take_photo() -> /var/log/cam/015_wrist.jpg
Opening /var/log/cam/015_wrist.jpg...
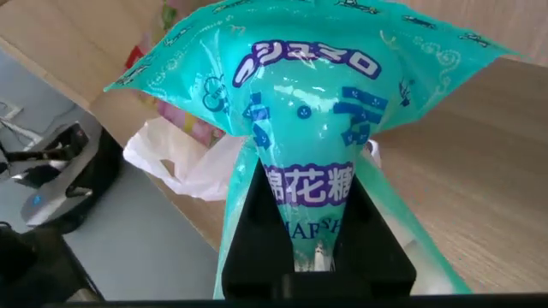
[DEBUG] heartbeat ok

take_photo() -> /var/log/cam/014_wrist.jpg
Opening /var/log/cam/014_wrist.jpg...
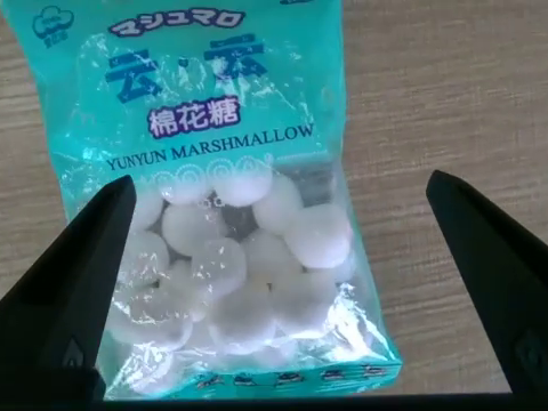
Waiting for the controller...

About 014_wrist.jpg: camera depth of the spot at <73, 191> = 0.155 metres
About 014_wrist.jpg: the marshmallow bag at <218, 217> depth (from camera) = 0.159 metres
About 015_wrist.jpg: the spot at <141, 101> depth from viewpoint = 0.721 metres
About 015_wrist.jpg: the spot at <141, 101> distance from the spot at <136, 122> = 0.077 metres
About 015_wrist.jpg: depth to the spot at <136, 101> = 0.730 metres
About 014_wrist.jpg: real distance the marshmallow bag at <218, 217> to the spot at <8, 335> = 0.099 metres
